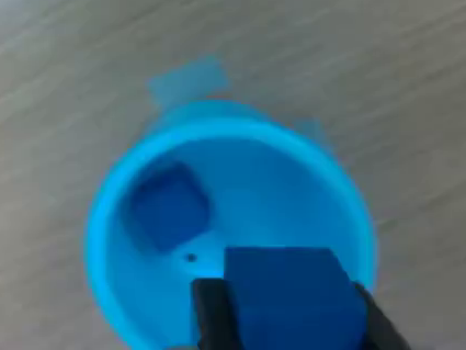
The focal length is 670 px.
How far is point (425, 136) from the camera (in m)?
0.297
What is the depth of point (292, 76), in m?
0.295
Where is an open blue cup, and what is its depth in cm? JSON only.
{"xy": [276, 176], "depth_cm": 29.6}
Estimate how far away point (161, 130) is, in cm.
24.7
